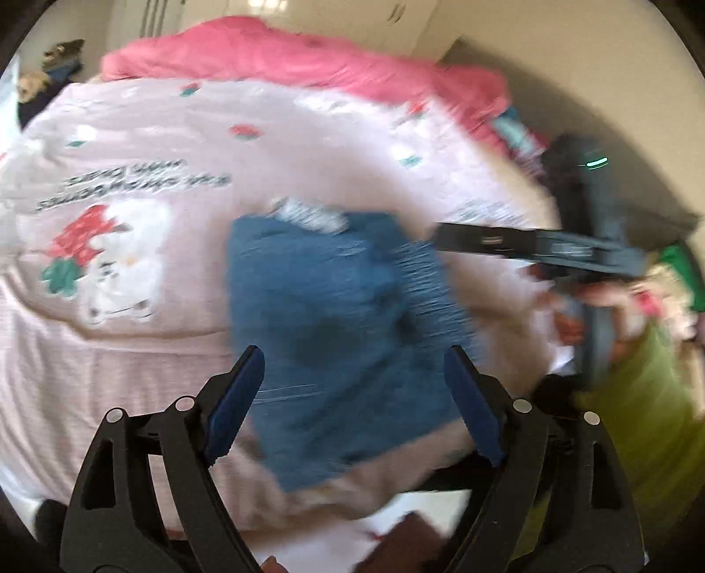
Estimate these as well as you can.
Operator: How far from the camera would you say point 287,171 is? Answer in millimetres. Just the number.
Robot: 322
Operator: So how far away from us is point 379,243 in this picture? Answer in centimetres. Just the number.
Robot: 25.0
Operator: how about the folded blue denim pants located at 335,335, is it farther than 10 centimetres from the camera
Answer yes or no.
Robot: yes
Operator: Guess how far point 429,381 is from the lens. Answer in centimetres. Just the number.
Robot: 18.9
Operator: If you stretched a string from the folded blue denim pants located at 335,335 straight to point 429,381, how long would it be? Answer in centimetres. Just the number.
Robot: 8.1
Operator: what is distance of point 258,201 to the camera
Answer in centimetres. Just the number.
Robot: 27.0
